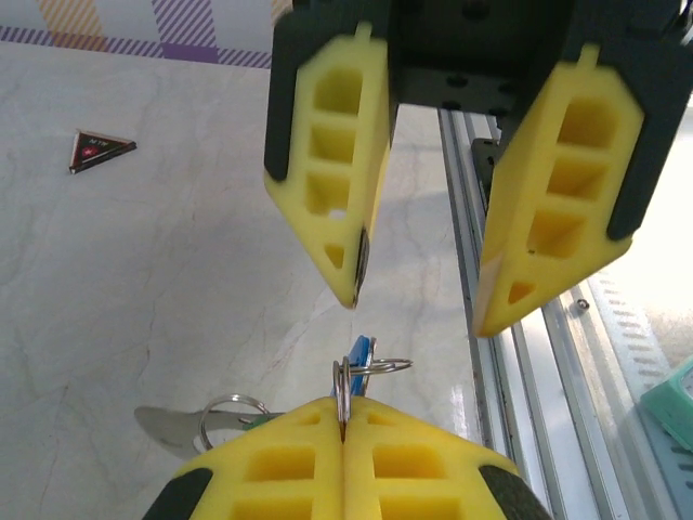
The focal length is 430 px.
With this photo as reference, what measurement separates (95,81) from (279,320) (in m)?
0.44

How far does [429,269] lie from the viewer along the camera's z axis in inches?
14.66

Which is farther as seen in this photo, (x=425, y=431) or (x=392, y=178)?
(x=392, y=178)

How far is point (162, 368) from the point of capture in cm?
29.5

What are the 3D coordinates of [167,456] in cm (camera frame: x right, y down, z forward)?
(-10.6, 12.0, 25.8)

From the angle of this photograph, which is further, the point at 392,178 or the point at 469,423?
the point at 392,178

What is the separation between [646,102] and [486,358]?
263 mm

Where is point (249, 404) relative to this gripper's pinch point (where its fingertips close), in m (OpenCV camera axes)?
(-0.060, 0.058, 0.184)

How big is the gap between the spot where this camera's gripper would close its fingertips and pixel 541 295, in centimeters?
5.3

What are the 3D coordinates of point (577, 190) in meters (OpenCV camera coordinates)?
(0.054, -0.016, 0.095)

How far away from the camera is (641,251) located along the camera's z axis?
0.41 m

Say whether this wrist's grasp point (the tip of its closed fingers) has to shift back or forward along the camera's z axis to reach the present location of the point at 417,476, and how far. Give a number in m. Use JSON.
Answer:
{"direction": "back", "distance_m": 0.020}

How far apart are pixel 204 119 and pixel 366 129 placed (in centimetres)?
45.8

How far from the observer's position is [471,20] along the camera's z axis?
0.10m

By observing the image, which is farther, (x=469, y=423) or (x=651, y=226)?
(x=651, y=226)

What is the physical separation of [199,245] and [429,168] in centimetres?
25.7

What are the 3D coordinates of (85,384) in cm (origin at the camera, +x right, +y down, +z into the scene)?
(-17.2, 8.3, 28.4)

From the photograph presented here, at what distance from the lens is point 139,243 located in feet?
1.21

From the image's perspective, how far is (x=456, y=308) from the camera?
34.8cm

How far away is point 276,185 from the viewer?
4.02 inches

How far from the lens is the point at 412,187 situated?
1.454 feet

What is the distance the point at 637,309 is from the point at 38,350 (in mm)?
472

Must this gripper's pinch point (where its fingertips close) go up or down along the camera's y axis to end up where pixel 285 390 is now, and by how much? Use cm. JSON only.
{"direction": "down", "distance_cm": 5.3}

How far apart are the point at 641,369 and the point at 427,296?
16.9 centimetres

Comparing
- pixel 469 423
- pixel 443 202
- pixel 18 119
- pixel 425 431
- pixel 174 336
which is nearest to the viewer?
pixel 425 431

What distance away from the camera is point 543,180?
91mm

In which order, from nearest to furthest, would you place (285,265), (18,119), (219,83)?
(285,265)
(18,119)
(219,83)
